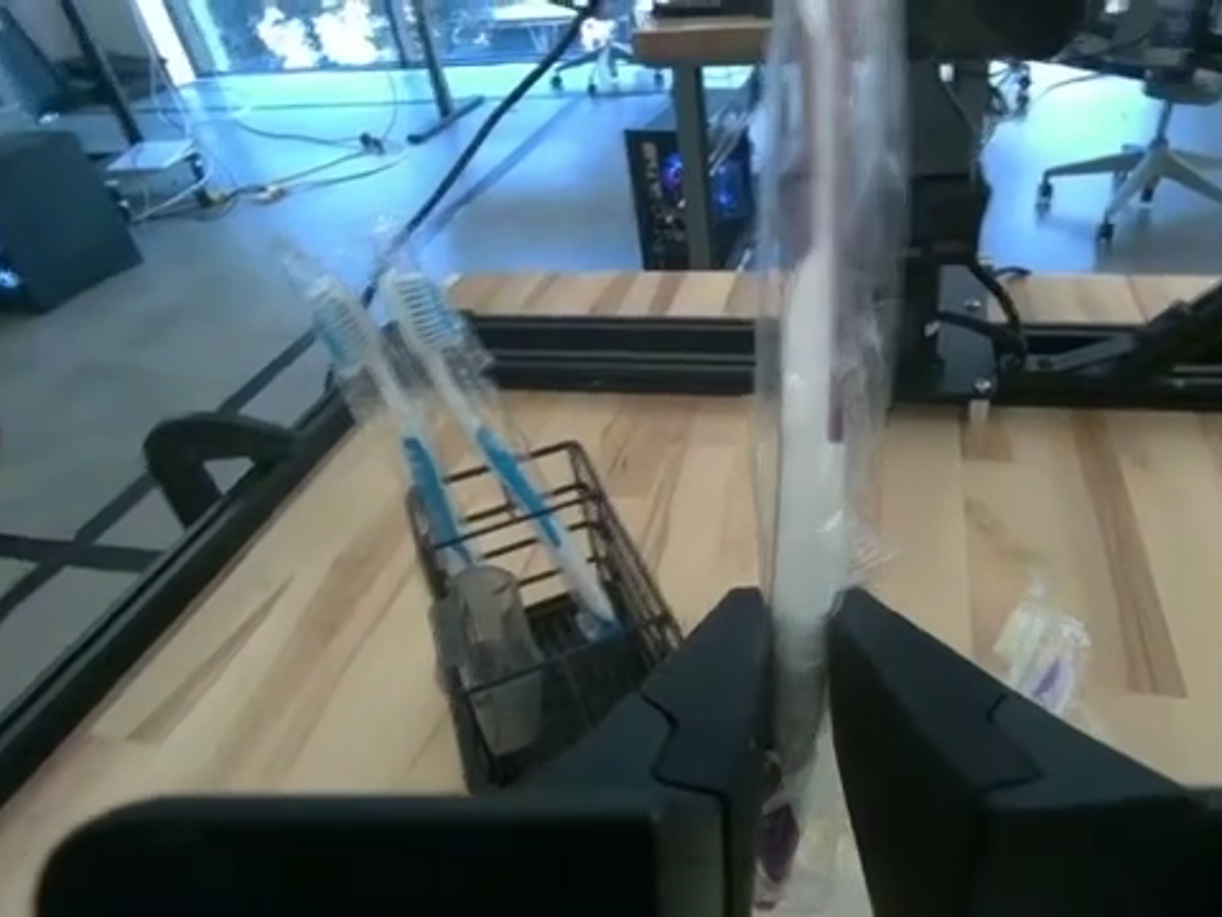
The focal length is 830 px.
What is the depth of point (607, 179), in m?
3.245
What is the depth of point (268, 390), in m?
2.294
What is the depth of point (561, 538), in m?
0.328
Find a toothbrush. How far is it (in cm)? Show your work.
Pixel: (344, 329)
Edge pixels: (318, 274), (464, 566)
Size in the image = sqrt((464 - 318)**2 + (566 - 274)**2) = 326 px
Physical size ~ 11.5 cm
Depth = focal length * physical size / size in the image = 830 * 11.5 / 326 = 29.3 cm
